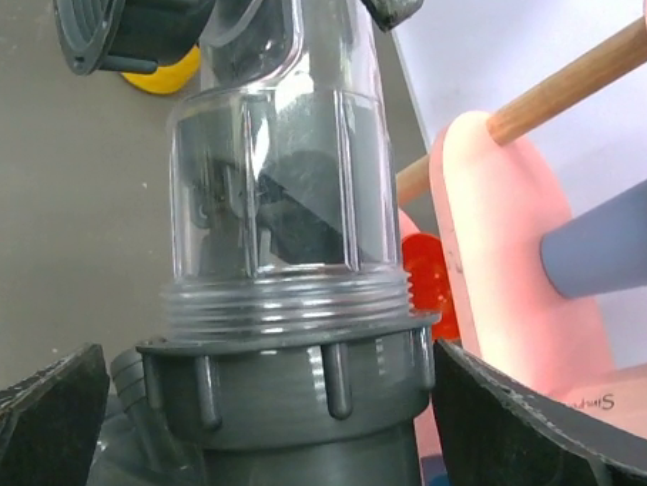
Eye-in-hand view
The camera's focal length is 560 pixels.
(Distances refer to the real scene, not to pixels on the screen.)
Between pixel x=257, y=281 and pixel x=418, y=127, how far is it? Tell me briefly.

It's about 72.7 cm.

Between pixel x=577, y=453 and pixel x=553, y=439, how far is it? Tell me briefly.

It's about 0.6 cm.

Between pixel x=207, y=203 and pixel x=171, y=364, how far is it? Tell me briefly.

It's about 3.3 cm.

